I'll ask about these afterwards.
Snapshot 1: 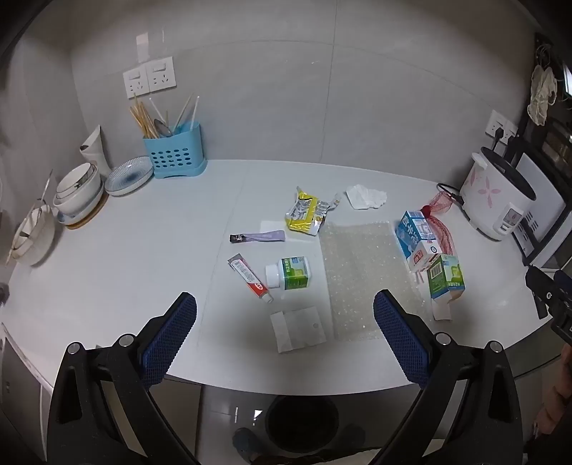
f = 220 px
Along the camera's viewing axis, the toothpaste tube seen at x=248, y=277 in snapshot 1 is 0.36 m out.
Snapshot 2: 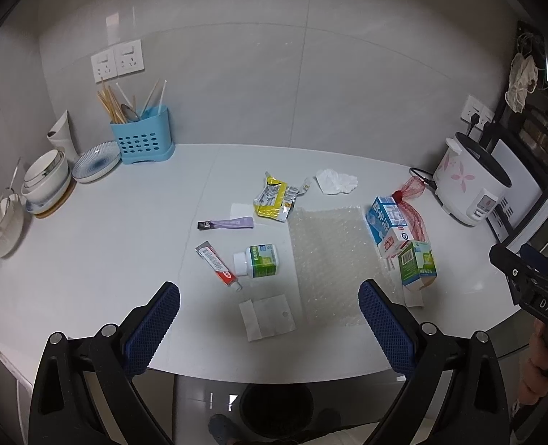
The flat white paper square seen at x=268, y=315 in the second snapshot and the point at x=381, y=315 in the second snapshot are 0.26 m apart.
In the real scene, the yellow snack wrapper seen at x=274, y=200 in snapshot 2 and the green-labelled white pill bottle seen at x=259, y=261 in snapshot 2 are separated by 0.15 m, point to point.
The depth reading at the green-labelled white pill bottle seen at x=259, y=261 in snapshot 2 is 0.33 m.
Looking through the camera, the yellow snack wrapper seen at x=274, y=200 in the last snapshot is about 0.44 m away.
